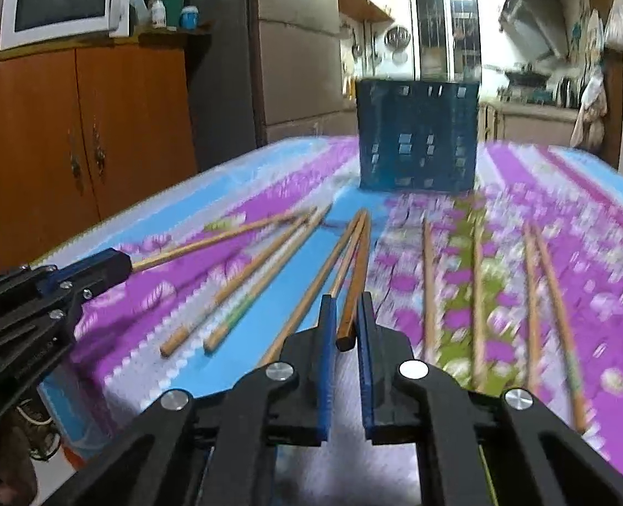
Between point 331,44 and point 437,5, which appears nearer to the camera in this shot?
point 331,44

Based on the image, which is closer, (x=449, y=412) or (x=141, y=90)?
(x=449, y=412)

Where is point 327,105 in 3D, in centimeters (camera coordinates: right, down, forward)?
(5.6, -58.9, 126.5)

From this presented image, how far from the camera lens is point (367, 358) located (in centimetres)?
8.6

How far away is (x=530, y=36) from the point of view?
70.06 inches

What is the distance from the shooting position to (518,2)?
153.8 cm

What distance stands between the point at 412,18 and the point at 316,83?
2704mm

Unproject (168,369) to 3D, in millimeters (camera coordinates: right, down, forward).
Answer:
(-81, 66, 171)

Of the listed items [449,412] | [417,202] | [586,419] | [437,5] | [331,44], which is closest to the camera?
[449,412]

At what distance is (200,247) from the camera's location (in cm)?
30.7

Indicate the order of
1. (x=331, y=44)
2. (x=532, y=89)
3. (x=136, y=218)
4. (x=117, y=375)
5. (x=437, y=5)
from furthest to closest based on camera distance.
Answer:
(x=437, y=5)
(x=532, y=89)
(x=331, y=44)
(x=136, y=218)
(x=117, y=375)

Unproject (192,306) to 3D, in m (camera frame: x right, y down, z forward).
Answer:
(-0.084, 0.038, 0.225)

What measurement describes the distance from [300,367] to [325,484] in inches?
2.52

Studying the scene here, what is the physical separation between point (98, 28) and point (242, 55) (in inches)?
18.62

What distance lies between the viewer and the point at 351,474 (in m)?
0.111

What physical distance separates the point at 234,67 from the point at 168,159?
14.23 inches

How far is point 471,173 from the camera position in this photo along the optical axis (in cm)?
35.9

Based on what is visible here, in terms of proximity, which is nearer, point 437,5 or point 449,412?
point 449,412

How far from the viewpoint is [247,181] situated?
1.682 ft

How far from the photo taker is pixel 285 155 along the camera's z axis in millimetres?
669

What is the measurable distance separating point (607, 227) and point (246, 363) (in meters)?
0.359

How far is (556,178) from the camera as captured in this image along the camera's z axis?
16.25 inches

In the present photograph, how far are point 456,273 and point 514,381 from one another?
104 mm
